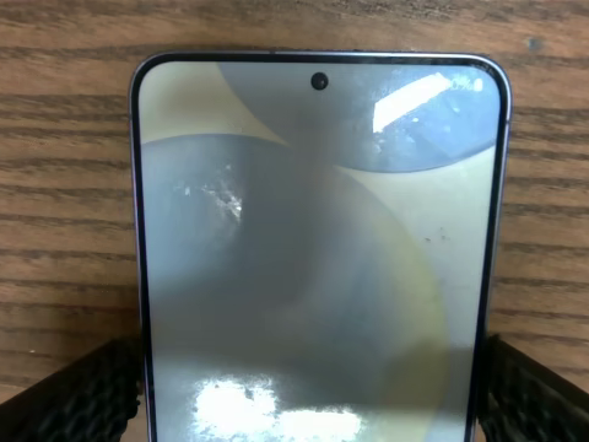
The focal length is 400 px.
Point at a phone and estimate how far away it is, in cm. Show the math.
Location: (319, 157)
Endpoints: (138, 245), (495, 247)
Size in pixels = sqrt((495 - 138)^2 + (247 - 245)^2) = 357 px
Real size ≈ 7.9 cm
Depth = focal length * real size / size in pixels = 400 * 7.9 / 357 = 8.9 cm
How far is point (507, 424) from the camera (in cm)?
8.0
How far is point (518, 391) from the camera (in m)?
0.08
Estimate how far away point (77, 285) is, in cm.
9.4
